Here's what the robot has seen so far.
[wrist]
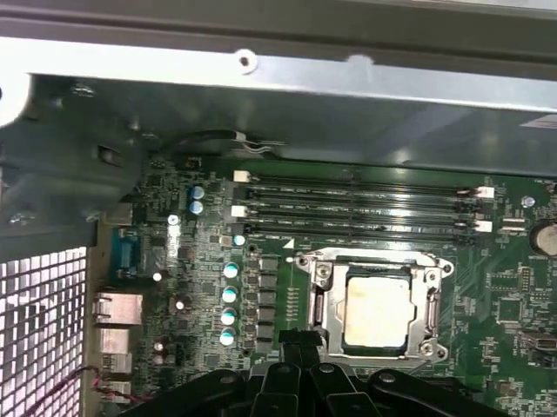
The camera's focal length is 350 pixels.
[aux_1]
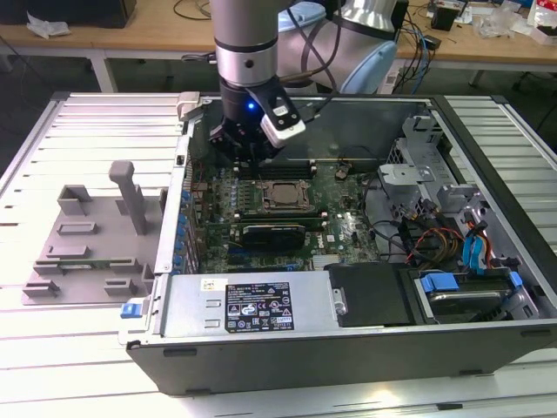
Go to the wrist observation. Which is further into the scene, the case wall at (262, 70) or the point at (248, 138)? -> The point at (248, 138).
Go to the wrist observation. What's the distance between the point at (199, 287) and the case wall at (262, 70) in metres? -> 0.17 m.
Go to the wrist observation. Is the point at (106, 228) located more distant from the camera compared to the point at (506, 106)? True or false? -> True.
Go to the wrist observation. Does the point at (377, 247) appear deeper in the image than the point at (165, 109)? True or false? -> True.
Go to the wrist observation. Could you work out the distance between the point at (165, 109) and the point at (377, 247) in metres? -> 0.15 m.
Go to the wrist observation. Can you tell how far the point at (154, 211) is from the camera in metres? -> 0.22 m.
